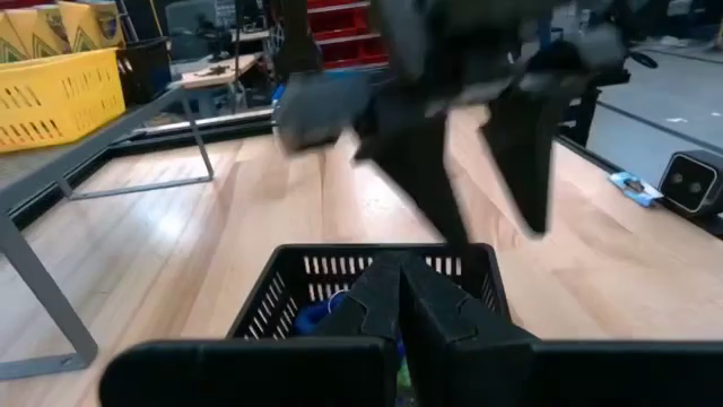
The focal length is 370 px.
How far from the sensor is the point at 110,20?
1.237 feet

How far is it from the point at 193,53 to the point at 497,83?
95.86 inches

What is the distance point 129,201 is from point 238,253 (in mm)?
247

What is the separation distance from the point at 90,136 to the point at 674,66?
4.873 metres

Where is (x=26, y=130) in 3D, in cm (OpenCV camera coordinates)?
(-26.1, -5.9, 28.0)

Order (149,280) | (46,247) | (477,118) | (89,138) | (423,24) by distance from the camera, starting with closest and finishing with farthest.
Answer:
(423,24), (89,138), (149,280), (46,247), (477,118)

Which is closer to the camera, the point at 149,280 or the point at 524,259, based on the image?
the point at 524,259

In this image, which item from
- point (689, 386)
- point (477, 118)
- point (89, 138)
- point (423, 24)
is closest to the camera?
point (689, 386)

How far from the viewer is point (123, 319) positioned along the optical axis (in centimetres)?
30.4

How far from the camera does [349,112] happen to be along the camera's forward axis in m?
0.146

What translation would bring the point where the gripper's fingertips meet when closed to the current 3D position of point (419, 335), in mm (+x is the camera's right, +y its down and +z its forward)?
(2, 8, -32)

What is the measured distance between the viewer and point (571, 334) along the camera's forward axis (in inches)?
9.52

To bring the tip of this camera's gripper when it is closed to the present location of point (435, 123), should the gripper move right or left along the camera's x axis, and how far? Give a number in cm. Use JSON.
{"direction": "right", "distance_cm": 2.1}

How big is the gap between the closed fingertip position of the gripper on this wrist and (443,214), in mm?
73

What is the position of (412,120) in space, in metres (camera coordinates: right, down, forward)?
(0.021, -0.038, 0.159)

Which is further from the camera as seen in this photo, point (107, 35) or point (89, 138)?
point (107, 35)

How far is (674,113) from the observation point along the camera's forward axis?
8.542ft

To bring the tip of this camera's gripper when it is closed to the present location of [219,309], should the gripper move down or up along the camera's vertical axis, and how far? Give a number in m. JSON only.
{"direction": "down", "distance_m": 0.065}

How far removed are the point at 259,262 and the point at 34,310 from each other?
0.665ft

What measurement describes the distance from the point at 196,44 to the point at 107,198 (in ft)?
6.521

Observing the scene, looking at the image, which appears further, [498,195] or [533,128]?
[498,195]

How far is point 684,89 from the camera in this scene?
3013 millimetres

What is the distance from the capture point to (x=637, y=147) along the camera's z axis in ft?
7.358

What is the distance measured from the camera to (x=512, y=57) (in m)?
0.177

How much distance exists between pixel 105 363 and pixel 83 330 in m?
0.029

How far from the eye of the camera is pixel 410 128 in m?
0.159

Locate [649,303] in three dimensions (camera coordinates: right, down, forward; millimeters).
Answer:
(201, 68, 255)
